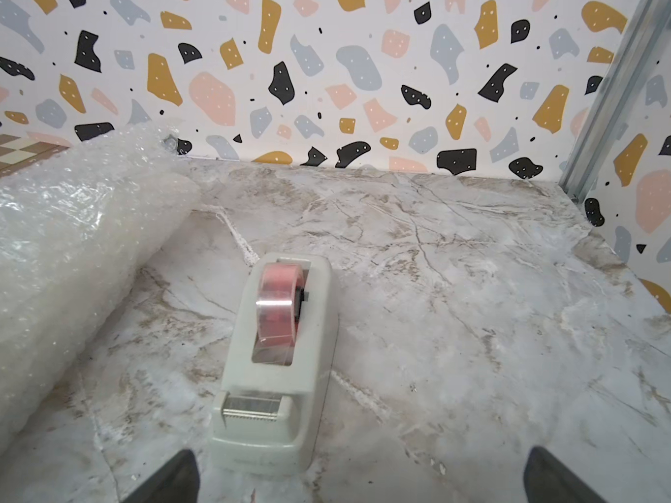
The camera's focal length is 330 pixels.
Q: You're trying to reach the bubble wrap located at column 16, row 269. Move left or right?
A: left
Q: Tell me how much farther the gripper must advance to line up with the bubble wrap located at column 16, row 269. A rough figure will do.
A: ~9 centimetres
